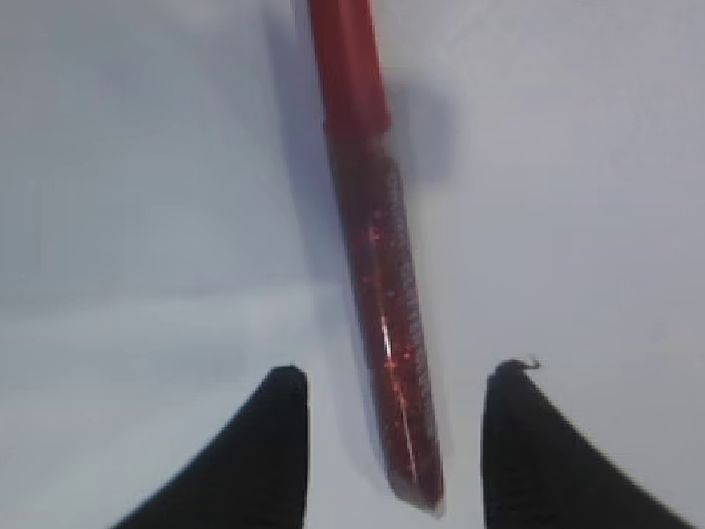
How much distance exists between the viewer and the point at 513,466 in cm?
9.8

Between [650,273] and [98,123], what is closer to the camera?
[98,123]

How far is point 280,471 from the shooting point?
0.319 ft

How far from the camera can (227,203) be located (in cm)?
15.9

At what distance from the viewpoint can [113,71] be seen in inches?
5.75

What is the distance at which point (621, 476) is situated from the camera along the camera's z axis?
0.09 m

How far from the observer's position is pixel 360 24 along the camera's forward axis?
0.14m

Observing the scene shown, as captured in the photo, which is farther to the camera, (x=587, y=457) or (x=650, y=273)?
(x=650, y=273)

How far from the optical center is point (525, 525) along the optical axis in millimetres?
93

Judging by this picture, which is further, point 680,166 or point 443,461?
point 443,461

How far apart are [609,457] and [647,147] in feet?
0.28

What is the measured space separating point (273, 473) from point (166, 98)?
8.7cm

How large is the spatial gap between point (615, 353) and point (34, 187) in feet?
0.47

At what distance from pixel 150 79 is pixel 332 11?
0.130ft

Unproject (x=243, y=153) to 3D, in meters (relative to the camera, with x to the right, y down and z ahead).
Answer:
(-0.023, -0.024, 0.155)

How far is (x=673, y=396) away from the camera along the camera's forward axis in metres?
0.19

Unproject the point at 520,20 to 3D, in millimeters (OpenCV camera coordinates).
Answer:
(35, -52, 150)

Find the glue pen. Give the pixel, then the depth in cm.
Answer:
[376,280], 15.8 cm
